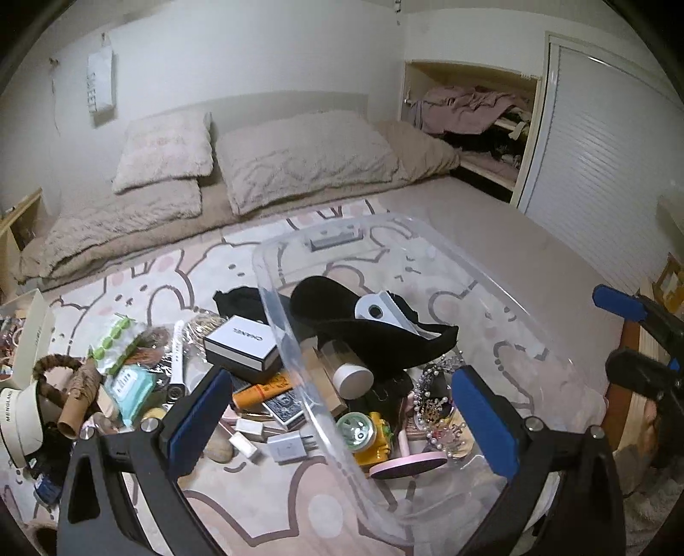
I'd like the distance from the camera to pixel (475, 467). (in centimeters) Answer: 28.5
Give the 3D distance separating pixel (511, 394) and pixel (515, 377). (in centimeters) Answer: 3.9
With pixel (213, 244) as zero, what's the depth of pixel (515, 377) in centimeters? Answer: -29.4
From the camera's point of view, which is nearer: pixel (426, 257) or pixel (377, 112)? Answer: pixel (426, 257)
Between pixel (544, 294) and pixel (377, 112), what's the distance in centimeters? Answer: 125.2
